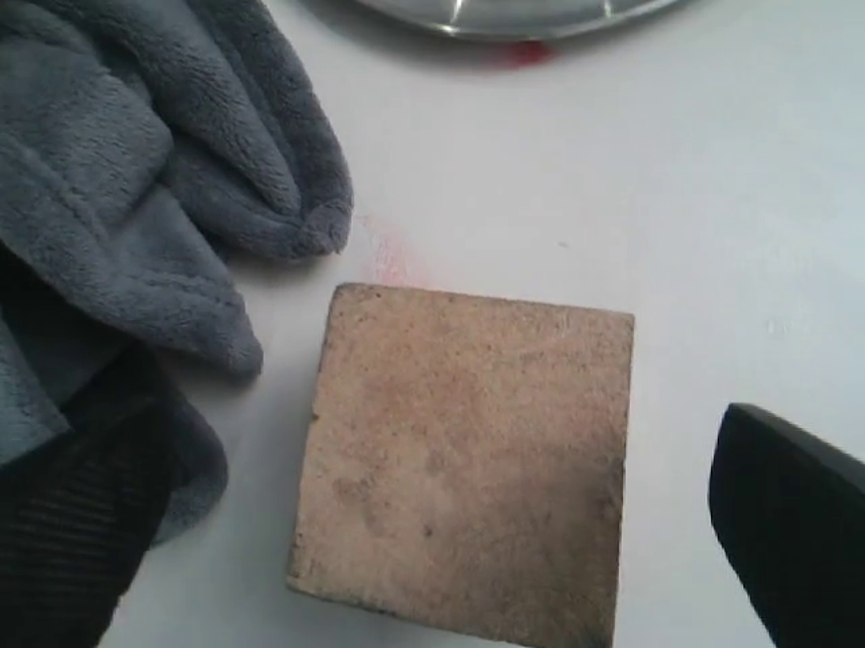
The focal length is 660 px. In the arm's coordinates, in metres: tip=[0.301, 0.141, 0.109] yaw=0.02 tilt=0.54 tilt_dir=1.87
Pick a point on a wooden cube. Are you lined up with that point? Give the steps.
Wooden cube: at (466, 461)
Where the gripper would land: (459, 465)
Error right in the image ≈ 0.001 m
Error up in the image ≈ 0.002 m
Image right, in the arm's axes = (cos(yaw), sin(yaw)) = (cos(0.02), sin(0.02)) = (1.000, 0.020)
Image up, in the arm's axes = (-sin(yaw), cos(yaw)) = (-0.020, 1.000)
Move = error right × image right + error up × image up = 0.001 × (1.000, 0.020) + 0.002 × (-0.020, 1.000) = (0.001, 0.002) m
New position = tip + move = (0.301, 0.141) + (0.001, 0.002) = (0.302, 0.143) m
Length of the move = √(0.001² + 0.002²) = 0.002 m
Lined up (within 0.02 m)? 0.002 < 0.02, so yes
